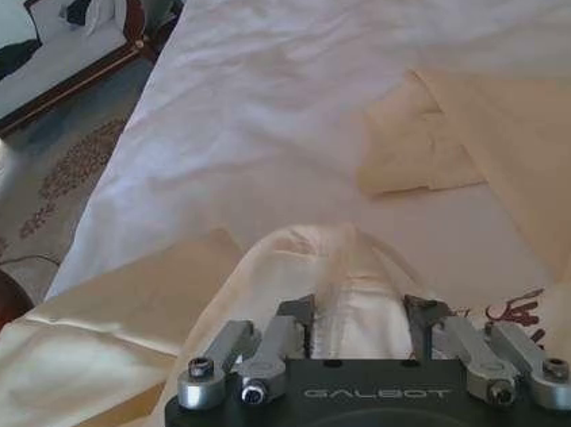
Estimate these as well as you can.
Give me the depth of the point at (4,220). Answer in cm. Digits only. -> 279.3
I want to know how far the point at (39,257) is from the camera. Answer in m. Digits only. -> 2.229
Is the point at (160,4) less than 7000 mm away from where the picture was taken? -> Yes.
